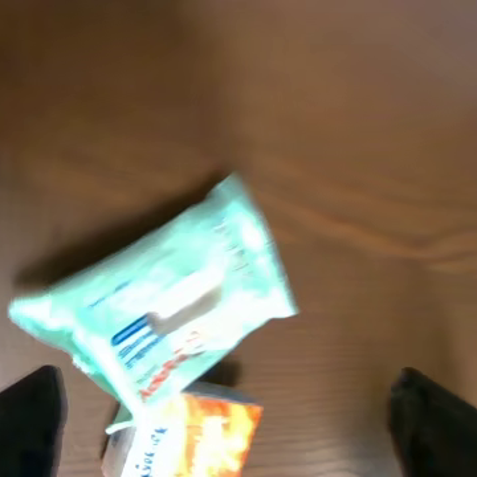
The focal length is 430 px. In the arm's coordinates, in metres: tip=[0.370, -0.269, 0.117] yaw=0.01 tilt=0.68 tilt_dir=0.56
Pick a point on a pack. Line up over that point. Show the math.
Pack: at (162, 305)
Going straight down, the gripper lands at: (85, 296)
Offset right in the picture ≈ 0.033 m
Offset up in the picture ≈ -0.007 m
Picture right, in the arm's axes = (cos(yaw), sin(yaw)) = (cos(0.01), sin(0.01)) = (1.000, 0.010)
Picture up, in the arm's axes = (-sin(yaw), cos(yaw)) = (-0.010, 1.000)
Move = offset right × picture right + offset up × picture up = 0.033 × (1.000, 0.010) + (-0.007) × (-0.010, 1.000) = (0.033, -0.007) m
Target = tip + move = (0.370, -0.269) + (0.033, -0.007) = (0.403, -0.276) m
Length of the move = √(0.033² + (-0.007)²) = 0.034 m
Lined up to begin with (within 0.02 m)? 0.034 ≥ 0.02, so no
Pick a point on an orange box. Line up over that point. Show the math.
Orange box: at (194, 431)
Going straight down, the gripper lands at: (85, 296)
Offset right in the picture ≈ 0.049 m
Offset up in the picture ≈ -0.073 m
Picture right, in the arm's axes = (cos(yaw), sin(yaw)) = (cos(0.01), sin(0.01)) = (1.000, 0.010)
Picture up, in the arm's axes = (-sin(yaw), cos(yaw)) = (-0.010, 1.000)
Move = offset right × picture right + offset up × picture up = 0.049 × (1.000, 0.010) + (-0.073) × (-0.010, 1.000) = (0.050, -0.073) m
Target = tip + move = (0.370, -0.269) + (0.050, -0.073) = (0.420, -0.342) m
Length of the move = √(0.050² + (-0.073)²) = 0.088 m
Lined up to begin with (within 0.02 m)? 0.088 ≥ 0.02, so no
